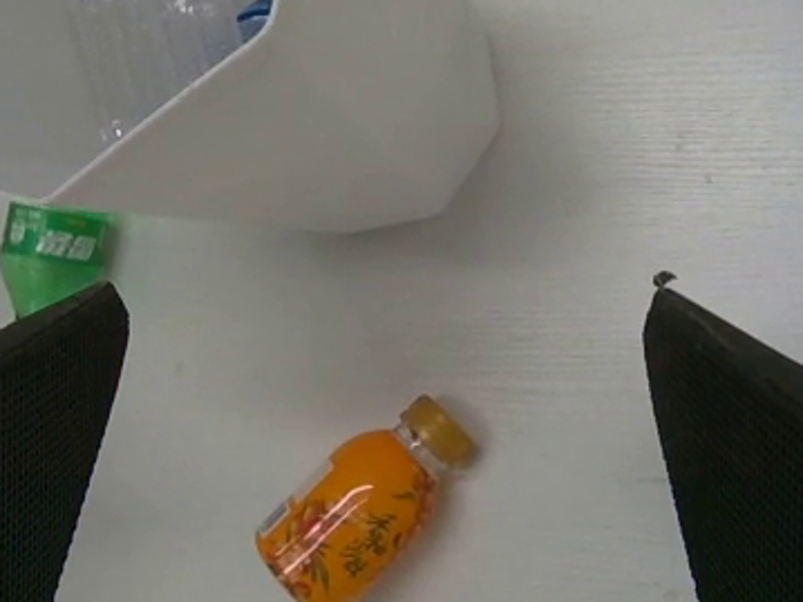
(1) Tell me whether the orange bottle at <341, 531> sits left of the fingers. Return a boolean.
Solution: true
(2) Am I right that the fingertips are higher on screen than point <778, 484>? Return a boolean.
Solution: true
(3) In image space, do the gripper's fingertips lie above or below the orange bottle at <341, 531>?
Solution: above
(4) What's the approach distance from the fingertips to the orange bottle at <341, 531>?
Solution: ~68 mm
